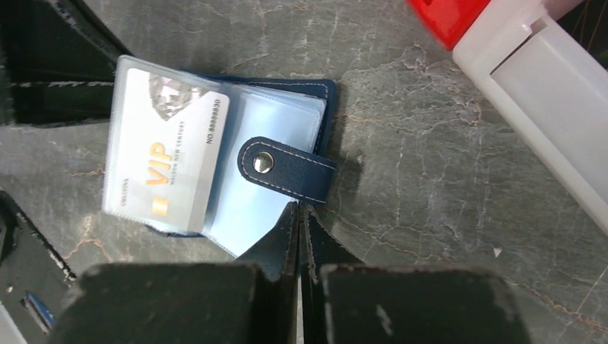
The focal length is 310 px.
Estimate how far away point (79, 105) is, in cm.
16.9
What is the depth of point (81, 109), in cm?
17.0
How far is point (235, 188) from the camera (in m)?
0.178
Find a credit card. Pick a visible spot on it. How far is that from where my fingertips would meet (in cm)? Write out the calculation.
Where the fingertips would meet: at (299, 207), depth ≈ 15.0 cm
Credit card: at (170, 105), depth ≈ 16.4 cm
Forward = object depth - fingertip depth = 16.4 - 15.0 = 1.4 cm
Right of the fingertips ≈ -6.8 cm
Down from the fingertips ≈ -5.2 cm
Straight-line distance = √(forward² + right² + down²) = √(1.4² + (-6.8)² + (-5.2)²) = 8.7 cm
